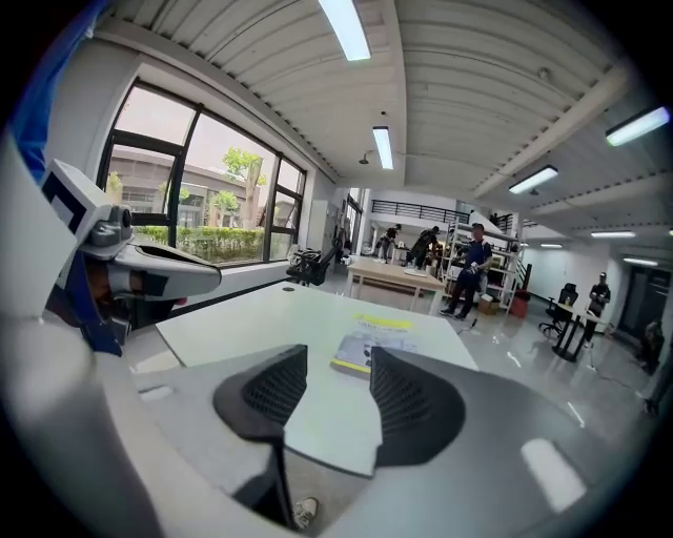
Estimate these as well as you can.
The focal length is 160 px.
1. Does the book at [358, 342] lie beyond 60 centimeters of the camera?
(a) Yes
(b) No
b
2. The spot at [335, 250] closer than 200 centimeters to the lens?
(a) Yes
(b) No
b
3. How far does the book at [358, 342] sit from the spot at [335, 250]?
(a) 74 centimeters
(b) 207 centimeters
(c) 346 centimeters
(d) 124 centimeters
b
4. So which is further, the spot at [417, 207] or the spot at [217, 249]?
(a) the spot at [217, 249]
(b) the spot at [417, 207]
b
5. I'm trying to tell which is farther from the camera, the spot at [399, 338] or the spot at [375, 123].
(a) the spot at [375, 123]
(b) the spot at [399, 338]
a
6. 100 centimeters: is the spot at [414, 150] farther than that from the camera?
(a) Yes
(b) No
a
